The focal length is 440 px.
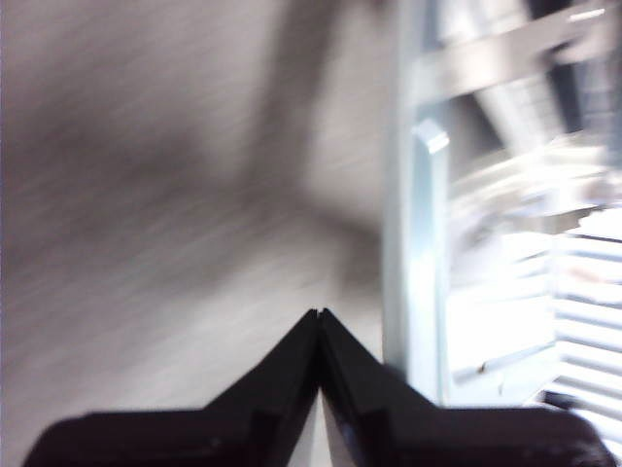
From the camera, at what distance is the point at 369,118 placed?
23.6 centimetres

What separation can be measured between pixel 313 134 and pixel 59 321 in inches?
4.87

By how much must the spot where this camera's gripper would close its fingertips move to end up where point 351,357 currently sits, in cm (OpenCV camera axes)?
(0.6, -0.2, -2.6)

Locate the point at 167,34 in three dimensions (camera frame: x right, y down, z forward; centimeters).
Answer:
(-4.4, -5.9, 13.1)

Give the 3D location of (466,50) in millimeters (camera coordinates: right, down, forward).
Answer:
(69, -86, 206)

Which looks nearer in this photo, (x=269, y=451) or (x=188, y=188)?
(x=269, y=451)

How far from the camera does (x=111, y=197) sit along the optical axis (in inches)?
4.84

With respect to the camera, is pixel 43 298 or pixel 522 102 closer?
pixel 43 298

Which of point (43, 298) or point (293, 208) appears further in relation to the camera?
point (293, 208)

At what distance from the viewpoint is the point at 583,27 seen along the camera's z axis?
0.193m

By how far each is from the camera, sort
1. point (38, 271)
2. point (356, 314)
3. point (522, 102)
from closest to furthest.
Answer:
point (38, 271) → point (356, 314) → point (522, 102)

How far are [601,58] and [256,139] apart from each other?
6.67 inches

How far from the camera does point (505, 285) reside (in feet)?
0.971

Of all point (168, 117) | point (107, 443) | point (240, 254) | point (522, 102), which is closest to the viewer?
point (107, 443)

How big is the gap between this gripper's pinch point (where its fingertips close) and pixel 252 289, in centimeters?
6.1

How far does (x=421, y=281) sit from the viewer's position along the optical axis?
4.99 inches

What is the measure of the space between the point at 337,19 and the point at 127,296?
149mm

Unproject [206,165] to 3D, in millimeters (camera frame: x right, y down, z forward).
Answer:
(-38, -23, 149)

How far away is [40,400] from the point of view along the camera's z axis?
0.376 feet

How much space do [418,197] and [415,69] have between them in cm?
5.2

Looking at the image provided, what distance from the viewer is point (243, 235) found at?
169mm

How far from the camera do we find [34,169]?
0.349 ft

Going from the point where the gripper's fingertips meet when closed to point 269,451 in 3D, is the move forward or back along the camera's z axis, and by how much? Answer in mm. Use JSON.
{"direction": "back", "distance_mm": 56}

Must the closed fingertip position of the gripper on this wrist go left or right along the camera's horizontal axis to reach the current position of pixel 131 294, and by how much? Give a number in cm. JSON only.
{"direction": "left", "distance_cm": 5.7}

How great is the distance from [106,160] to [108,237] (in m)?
0.022

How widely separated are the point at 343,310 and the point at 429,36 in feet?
0.461

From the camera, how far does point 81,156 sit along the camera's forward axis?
11.5 centimetres
